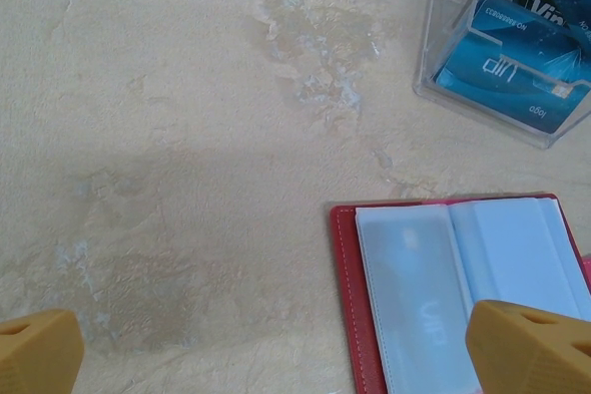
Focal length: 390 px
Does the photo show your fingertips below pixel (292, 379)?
No
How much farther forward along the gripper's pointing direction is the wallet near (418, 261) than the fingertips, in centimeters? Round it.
10cm
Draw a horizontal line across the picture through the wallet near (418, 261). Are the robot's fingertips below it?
Yes
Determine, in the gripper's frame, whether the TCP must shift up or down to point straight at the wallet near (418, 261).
Down
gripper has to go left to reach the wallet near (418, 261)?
No
